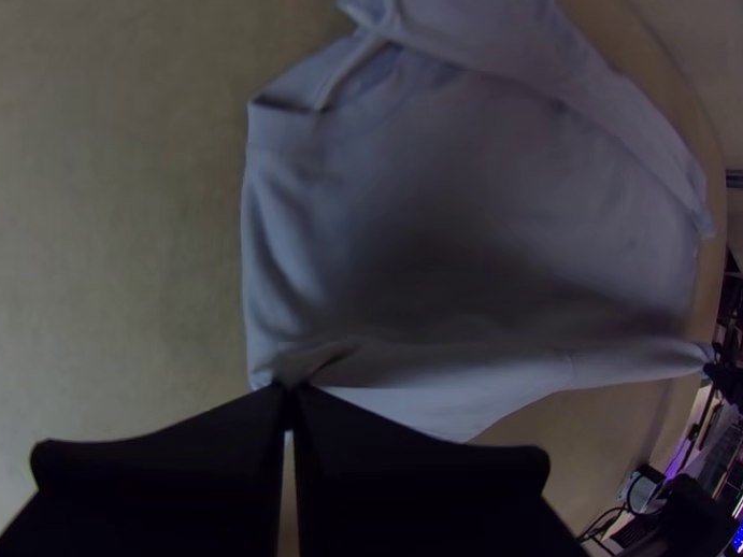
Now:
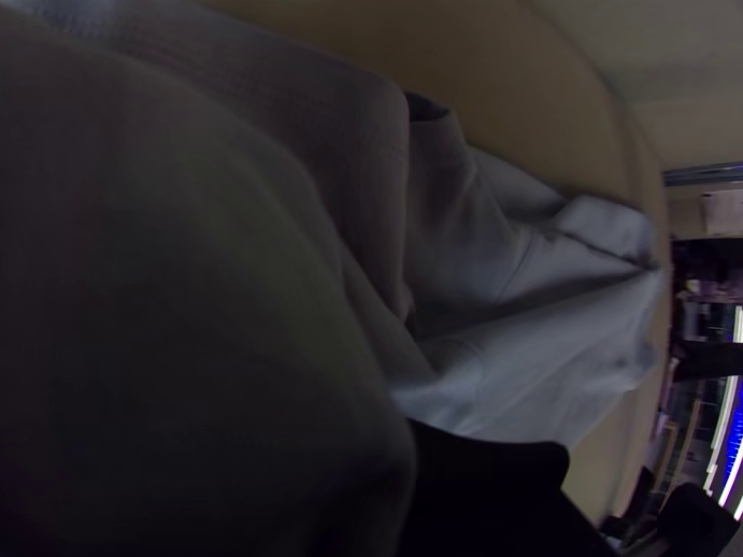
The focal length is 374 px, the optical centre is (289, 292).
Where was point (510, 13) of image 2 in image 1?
out of view
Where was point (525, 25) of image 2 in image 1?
out of view
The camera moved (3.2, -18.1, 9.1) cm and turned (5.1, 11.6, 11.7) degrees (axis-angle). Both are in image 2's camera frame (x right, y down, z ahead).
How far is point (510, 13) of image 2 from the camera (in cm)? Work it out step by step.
Match in image 1: out of view, so can't triangulate
Estimated depth ≈ 18.8 cm
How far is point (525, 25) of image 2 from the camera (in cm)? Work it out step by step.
Match in image 1: out of view, so can't triangulate
Estimated depth ≈ 19.7 cm
